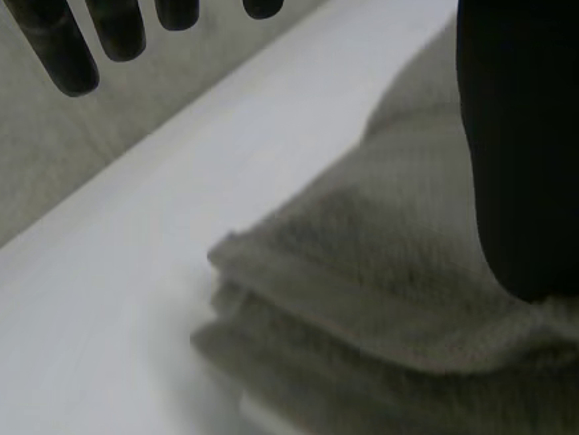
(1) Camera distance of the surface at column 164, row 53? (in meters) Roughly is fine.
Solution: The estimated depth of the surface at column 164, row 53 from the camera is 0.66 m.
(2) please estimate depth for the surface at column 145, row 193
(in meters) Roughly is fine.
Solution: In this image, the depth of the surface at column 145, row 193 is roughly 0.45 m.
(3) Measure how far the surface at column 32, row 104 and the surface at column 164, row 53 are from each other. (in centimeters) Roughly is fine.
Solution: A string stretched from the surface at column 32, row 104 to the surface at column 164, row 53 would measure 17 cm.
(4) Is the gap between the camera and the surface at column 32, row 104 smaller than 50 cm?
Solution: no
